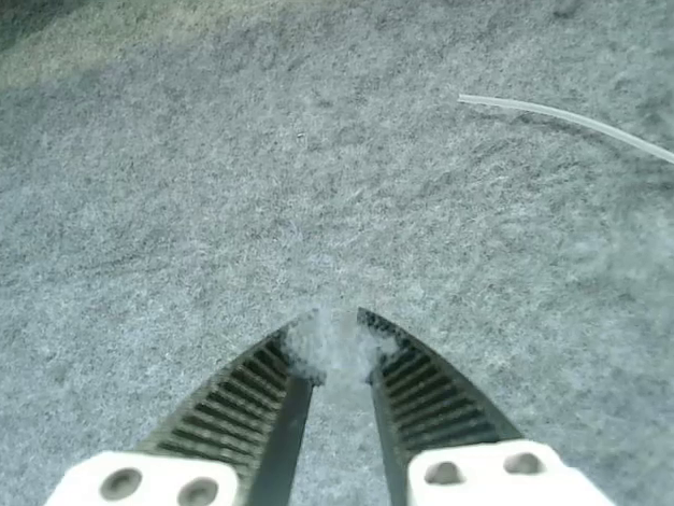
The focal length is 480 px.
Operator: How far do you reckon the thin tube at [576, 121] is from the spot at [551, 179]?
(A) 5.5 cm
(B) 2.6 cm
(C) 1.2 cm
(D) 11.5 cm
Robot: B
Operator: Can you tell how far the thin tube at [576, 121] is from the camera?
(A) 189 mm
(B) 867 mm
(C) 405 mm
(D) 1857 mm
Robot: A
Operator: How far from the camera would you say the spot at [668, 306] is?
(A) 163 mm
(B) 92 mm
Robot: A
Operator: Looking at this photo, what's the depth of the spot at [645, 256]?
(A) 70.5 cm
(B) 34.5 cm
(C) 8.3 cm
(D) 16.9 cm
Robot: D
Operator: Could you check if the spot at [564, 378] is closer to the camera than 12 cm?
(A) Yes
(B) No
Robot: B
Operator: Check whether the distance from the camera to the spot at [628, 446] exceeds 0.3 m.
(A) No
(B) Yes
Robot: A
